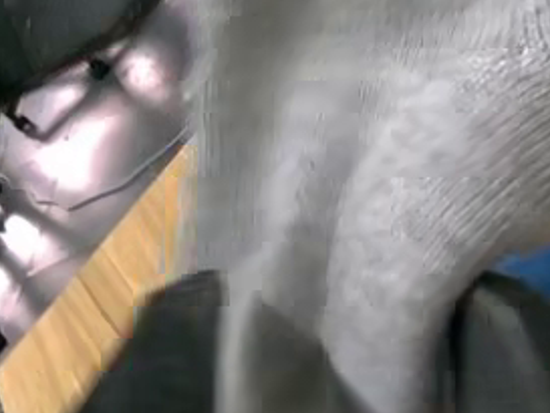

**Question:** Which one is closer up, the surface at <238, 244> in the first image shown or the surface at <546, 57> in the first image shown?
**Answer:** surface at <546, 57> in the first image shown

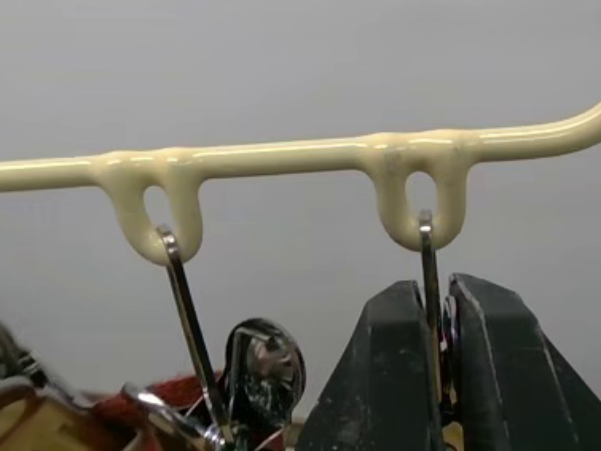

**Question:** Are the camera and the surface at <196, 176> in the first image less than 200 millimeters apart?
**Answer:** yes

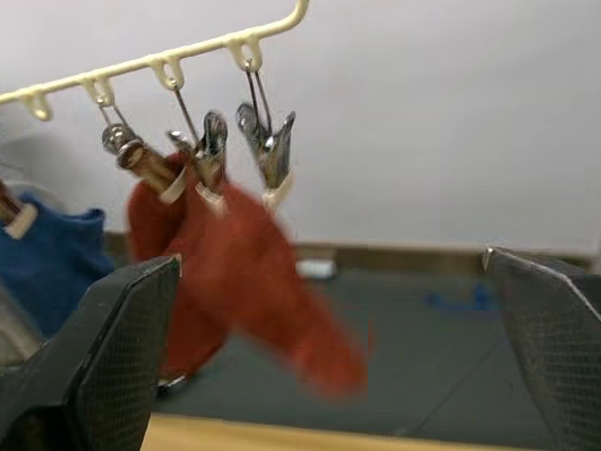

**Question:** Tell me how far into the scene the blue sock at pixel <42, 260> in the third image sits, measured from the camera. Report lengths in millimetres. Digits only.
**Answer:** 293

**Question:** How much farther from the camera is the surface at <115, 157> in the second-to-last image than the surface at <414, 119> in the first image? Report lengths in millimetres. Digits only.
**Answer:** 22

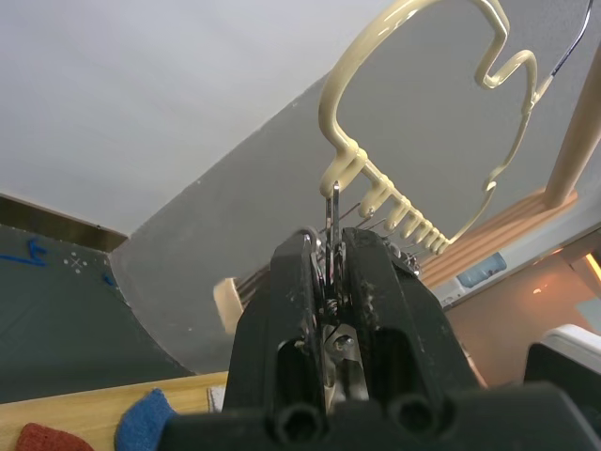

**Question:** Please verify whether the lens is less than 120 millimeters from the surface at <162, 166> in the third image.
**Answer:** no

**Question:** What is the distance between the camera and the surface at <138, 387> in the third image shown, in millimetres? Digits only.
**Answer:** 76

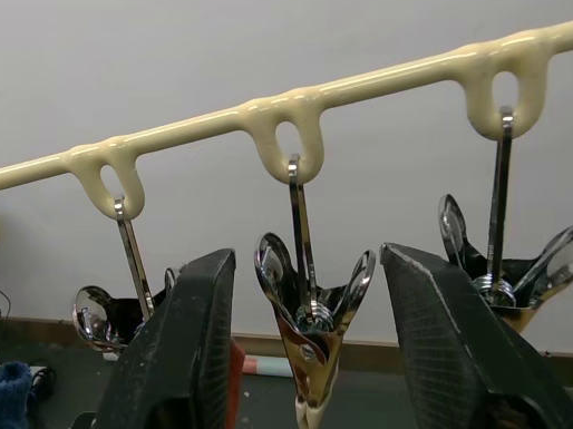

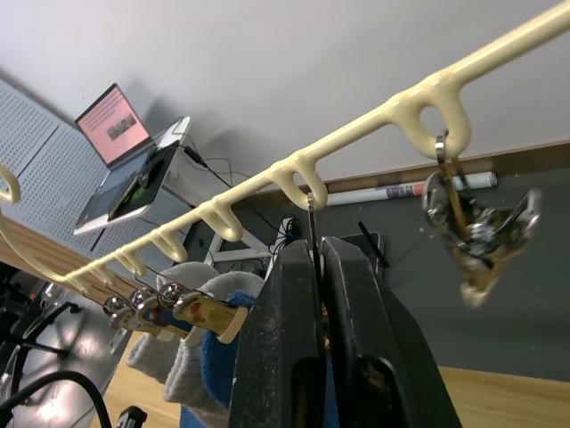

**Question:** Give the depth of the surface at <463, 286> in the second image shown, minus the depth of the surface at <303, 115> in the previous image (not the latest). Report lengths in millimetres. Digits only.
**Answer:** -23

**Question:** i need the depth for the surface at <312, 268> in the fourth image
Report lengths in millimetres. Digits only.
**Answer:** 87

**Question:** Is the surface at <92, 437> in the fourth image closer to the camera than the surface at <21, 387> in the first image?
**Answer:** yes

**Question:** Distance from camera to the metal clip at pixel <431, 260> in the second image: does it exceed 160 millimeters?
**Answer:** no

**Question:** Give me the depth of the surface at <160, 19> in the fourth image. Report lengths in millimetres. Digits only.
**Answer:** 733

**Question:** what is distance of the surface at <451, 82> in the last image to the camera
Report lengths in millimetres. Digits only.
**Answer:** 77

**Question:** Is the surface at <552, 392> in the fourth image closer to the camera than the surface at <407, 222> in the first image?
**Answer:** yes

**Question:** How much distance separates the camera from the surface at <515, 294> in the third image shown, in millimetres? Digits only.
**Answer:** 93

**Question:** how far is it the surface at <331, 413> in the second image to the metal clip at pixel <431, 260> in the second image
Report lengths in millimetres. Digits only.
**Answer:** 45

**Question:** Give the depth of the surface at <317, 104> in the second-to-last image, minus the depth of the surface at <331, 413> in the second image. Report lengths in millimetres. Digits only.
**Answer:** 45

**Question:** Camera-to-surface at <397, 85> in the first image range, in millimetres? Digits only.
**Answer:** 96

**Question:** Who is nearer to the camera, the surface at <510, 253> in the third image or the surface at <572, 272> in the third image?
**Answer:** surface at <572, 272> in the third image

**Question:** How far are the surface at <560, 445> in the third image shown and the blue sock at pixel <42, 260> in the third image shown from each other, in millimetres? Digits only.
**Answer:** 308

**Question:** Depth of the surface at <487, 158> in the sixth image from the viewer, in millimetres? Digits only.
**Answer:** 1017

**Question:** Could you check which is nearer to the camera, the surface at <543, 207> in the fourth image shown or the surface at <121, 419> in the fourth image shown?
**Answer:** surface at <121, 419> in the fourth image shown

